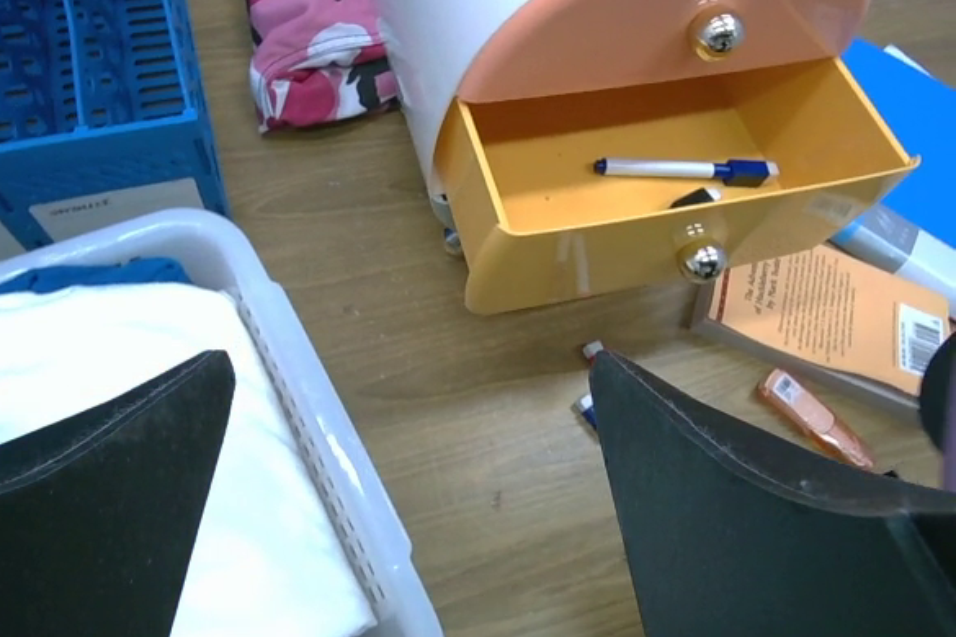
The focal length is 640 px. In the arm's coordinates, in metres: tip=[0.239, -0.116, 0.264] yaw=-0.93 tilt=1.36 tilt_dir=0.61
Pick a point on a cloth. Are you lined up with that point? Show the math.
Cloth: pixel (5, 363)
Where the gripper would land, going straight down: (377, 487)
Offset right in the image ~ -0.158 m
Offset up in the image ~ 0.043 m
Image right, in the arm's axes = (cos(yaw), sin(yaw)) = (cos(-0.93), sin(-0.93)) = (0.598, -0.802)
Image up, in the arm's axes = (-sin(yaw), cos(yaw)) = (0.802, 0.598)
Move = offset right * image right + offset up * image up = -0.158 * (0.598, -0.802) + 0.043 * (0.802, 0.598) = (-0.060, 0.152) m
Target = tip + move = (0.239, -0.116) + (-0.060, 0.152) = (0.179, 0.036) m
Distance to move = sqrt((-0.060)**2 + 0.152**2) = 0.163 m
Lined up (within 0.02 m)? 0.163 >= 0.02, so no
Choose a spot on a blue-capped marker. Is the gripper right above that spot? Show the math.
Blue-capped marker: pixel (747, 173)
Where the gripper would land, going straight down: (377, 487)
Offset right in the image ~ 0.209 m
Offset up in the image ~ 0.182 m
Image right, in the arm's axes = (cos(yaw), sin(yaw)) = (cos(-0.93), sin(-0.93)) = (0.598, -0.802)
Image up, in the arm's axes = (-sin(yaw), cos(yaw)) = (0.802, 0.598)
Move = offset right * image right + offset up * image up = 0.209 * (0.598, -0.802) + 0.182 * (0.802, 0.598) = (0.271, -0.059) m
Target = tip + move = (0.239, -0.116) + (0.271, -0.059) = (0.510, -0.175) m
Distance to move = sqrt(0.271**2 + (-0.059)**2) = 0.277 m
Lined up (within 0.02 m)? 0.277 >= 0.02, so no
